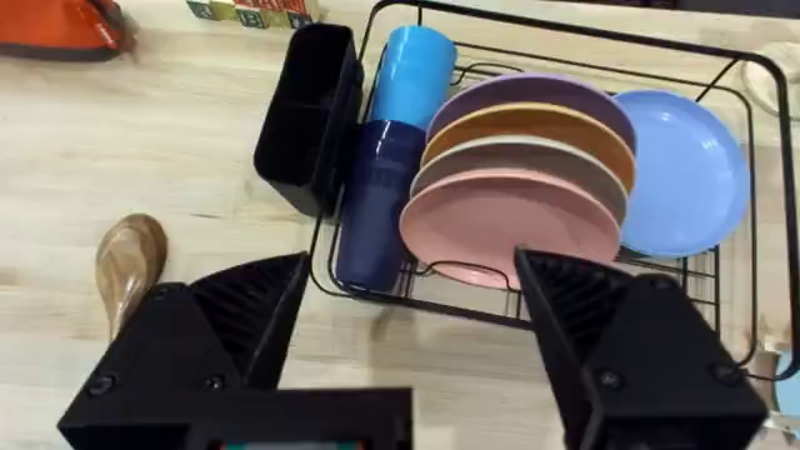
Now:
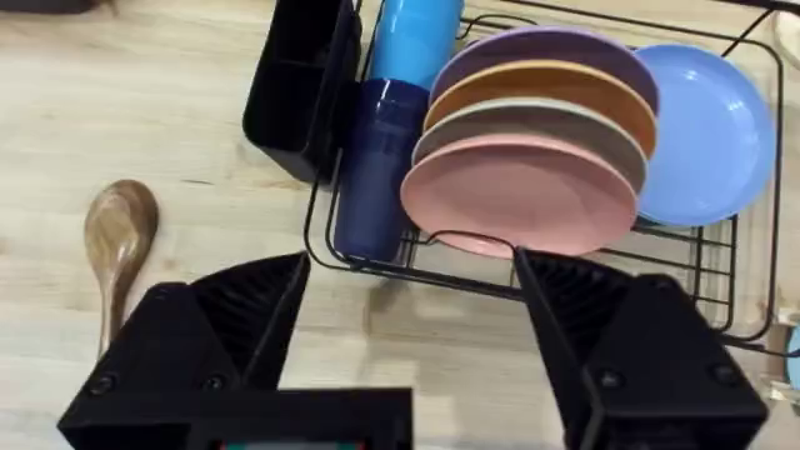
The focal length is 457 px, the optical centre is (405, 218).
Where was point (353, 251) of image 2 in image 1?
[353, 281]
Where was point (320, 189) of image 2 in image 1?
[323, 222]
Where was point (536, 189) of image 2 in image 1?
[527, 220]
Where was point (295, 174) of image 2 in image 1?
[300, 207]
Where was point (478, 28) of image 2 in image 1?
[470, 75]
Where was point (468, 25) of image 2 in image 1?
[461, 73]
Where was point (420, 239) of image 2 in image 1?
[418, 270]
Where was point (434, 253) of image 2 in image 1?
[431, 284]
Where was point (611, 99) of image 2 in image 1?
[592, 137]
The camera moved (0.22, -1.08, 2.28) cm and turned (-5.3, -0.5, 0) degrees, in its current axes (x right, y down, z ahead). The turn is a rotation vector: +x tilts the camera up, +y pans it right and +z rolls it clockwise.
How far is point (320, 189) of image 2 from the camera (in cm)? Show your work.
Same point in image 1: (323, 222)
Lens distortion: small
With the camera's turn undone = (323, 222) rotated by (5.3, 0.5, 0) degrees = (327, 180)
Shift in y = 180 - 189 = -9 px, too small to triangulate
Estimated depth: about 45.9 cm
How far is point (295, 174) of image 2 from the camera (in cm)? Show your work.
Same point in image 1: (300, 207)
Lens distortion: small
With the camera's turn undone = (300, 207) rotated by (5.3, 0.5, 0) degrees = (304, 165)
Shift in x = 304 - 295 = 9 px, too small to triangulate
Estimated depth: about 40.9 cm
